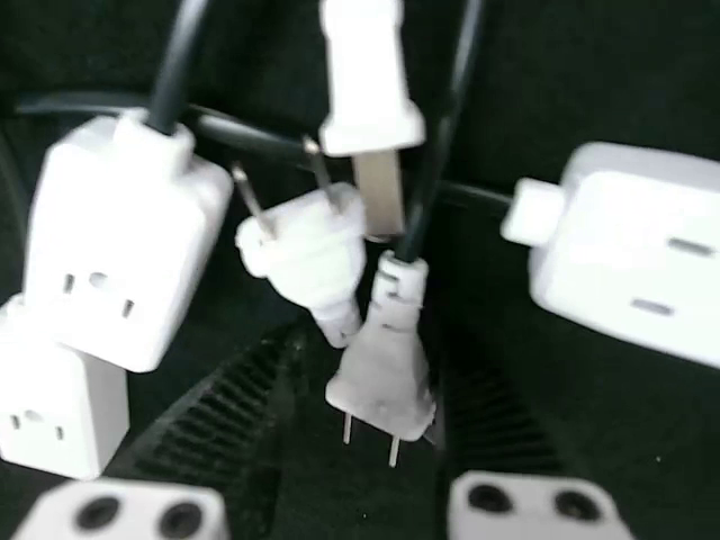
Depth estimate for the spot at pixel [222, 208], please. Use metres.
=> 0.102 m.
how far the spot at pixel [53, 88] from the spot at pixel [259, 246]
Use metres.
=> 0.054 m.
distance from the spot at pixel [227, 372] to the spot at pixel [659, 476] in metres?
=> 0.128 m.
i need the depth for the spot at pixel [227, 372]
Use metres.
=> 0.107 m.
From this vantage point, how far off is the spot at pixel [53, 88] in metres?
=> 0.104 m.
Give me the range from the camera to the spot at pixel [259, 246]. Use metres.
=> 0.101 m.
